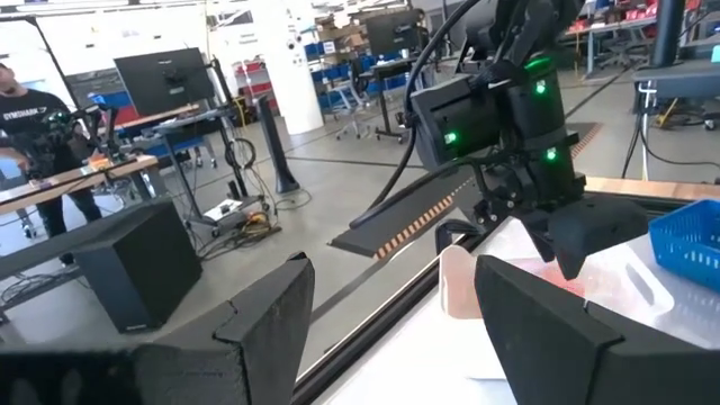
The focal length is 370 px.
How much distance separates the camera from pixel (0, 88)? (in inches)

92.2 in, roughly.

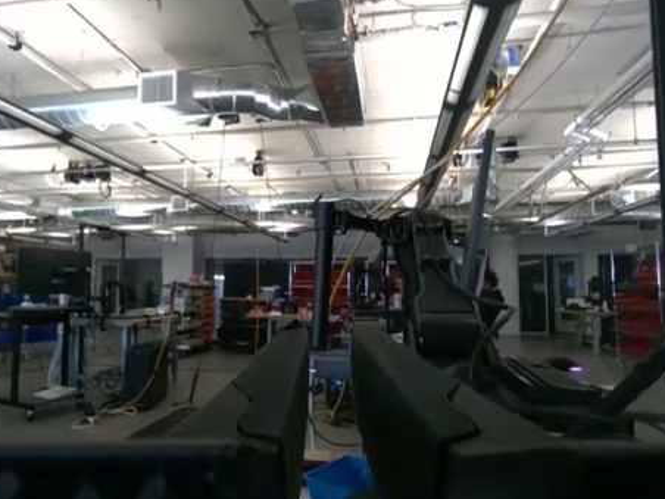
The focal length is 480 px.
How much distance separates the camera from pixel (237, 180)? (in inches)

196.3 in, roughly.

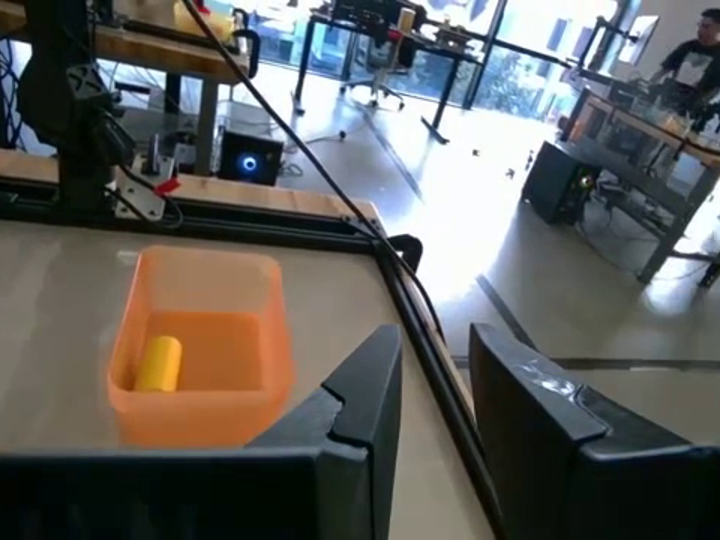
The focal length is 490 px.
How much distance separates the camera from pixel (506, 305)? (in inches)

89.4 in, roughly.

